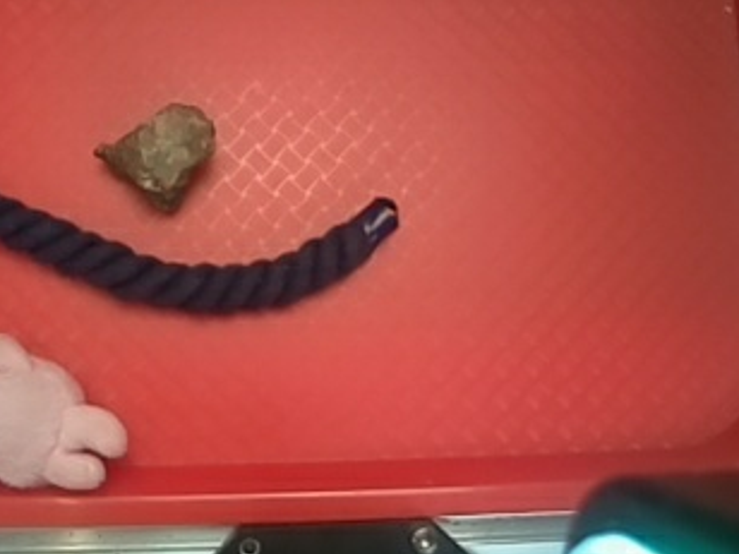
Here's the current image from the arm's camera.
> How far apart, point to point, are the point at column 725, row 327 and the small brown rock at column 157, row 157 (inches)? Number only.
8.6
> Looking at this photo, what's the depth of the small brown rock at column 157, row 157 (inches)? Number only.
10.5
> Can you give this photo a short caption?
Rock, rope and plush toy on red tray
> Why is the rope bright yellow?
It isn't; the rope is dark navy.
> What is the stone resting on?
A red textured tray
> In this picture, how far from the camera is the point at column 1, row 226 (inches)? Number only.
10.7
